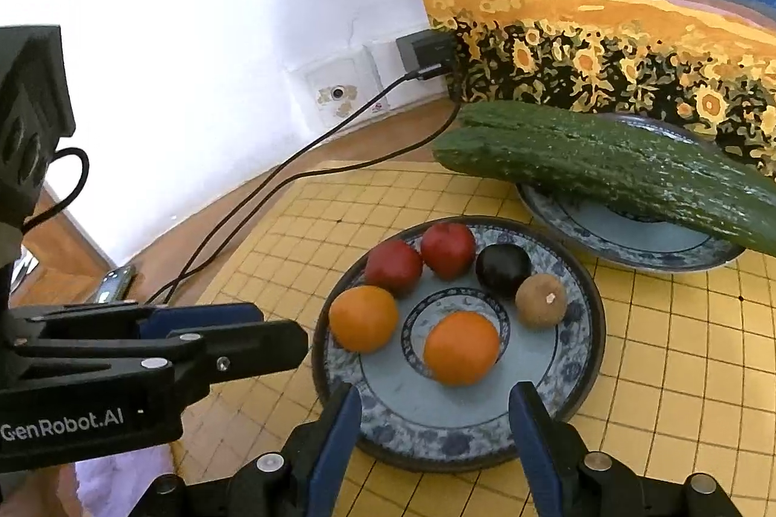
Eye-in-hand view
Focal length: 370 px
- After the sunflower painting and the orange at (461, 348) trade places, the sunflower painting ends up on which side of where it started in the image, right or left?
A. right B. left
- B
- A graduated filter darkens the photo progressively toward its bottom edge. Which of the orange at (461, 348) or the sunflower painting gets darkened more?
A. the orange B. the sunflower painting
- A
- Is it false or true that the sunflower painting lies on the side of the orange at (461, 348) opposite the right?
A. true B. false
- B
